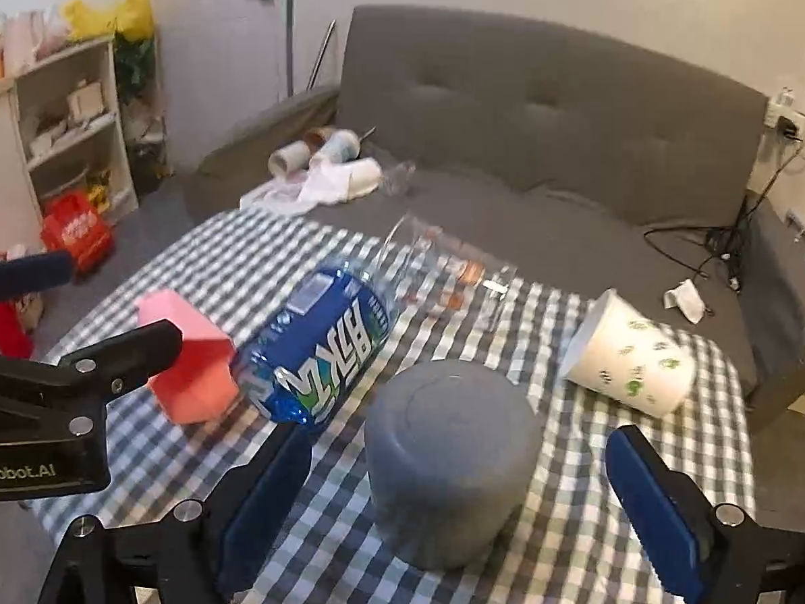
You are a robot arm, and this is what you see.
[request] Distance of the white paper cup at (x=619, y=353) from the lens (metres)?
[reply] 0.253 metres.
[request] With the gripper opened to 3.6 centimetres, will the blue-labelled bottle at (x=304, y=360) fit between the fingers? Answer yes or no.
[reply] No.
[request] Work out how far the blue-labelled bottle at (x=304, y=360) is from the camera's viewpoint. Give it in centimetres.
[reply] 21.3 centimetres.
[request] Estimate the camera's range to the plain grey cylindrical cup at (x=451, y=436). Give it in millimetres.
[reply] 145 millimetres.
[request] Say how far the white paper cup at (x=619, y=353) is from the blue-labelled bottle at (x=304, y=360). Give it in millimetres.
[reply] 190 millimetres.
